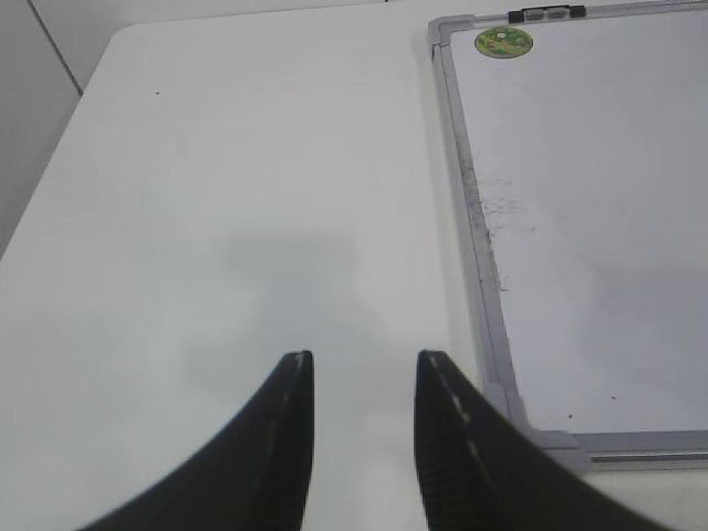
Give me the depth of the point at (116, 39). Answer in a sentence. Measured from the camera, the point at (116, 39) is 633 mm away.
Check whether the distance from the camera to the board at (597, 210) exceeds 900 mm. No
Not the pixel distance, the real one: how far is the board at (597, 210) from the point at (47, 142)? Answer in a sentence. Between the board at (597, 210) and the point at (47, 142), the distance is 574 mm.
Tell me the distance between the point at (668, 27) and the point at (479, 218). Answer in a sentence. The actual distance between the point at (668, 27) and the point at (479, 218) is close to 317 mm.
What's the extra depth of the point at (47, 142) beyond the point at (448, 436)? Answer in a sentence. The depth gap between the point at (448, 436) and the farther point at (47, 142) is 532 mm.
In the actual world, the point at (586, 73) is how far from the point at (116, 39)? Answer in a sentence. The real-world distance between the point at (586, 73) and the point at (116, 39) is approximately 511 mm.
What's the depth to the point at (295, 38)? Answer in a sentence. From the lens, the point at (295, 38) is about 602 mm away.
